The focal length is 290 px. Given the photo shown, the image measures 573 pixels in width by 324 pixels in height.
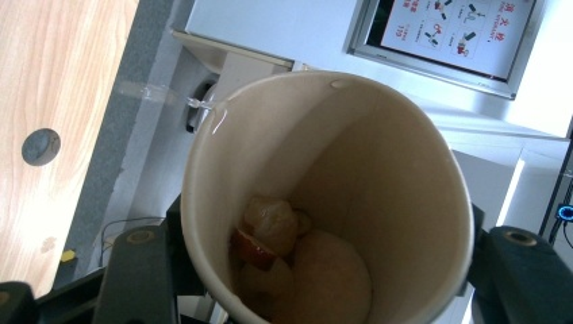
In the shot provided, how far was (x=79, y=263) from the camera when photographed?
1.39 m

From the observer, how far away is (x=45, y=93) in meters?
0.35

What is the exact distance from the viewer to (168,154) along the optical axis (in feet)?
6.00

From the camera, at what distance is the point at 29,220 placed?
38.0cm

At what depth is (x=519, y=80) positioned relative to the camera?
4.104ft

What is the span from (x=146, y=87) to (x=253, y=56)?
1.795 ft

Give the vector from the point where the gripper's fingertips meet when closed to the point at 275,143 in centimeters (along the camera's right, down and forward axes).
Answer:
(-1.3, -1.4, 0.7)

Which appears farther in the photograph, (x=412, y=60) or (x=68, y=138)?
(x=412, y=60)

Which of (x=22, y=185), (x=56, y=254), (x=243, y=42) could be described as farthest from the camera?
(x=243, y=42)

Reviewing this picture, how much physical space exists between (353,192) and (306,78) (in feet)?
0.19

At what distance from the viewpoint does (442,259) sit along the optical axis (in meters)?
0.07

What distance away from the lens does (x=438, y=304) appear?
6.0cm

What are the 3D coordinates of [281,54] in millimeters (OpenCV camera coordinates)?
(-19, -521, 1425)

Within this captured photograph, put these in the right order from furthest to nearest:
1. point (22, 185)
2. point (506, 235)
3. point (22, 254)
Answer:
point (22, 254) → point (22, 185) → point (506, 235)

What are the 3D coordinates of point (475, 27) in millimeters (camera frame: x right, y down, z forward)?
(820, -582, 1262)

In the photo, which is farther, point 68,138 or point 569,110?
point 569,110

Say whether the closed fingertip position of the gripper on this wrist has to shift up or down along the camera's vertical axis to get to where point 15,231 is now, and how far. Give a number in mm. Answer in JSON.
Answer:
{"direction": "down", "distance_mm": 81}

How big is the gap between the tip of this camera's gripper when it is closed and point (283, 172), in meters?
0.02

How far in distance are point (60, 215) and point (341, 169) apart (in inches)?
18.31

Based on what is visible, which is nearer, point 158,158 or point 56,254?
point 56,254

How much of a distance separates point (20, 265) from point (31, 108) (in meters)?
0.21

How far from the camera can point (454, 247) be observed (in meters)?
0.07

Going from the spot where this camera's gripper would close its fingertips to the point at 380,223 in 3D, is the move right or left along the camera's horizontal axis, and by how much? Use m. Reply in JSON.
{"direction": "right", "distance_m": 0.029}

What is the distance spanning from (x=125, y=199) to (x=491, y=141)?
1.98 meters

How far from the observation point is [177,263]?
7.3 centimetres

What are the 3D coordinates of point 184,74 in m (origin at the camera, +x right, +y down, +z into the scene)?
(-0.598, -0.514, 1.730)

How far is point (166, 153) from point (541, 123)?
76.36 inches
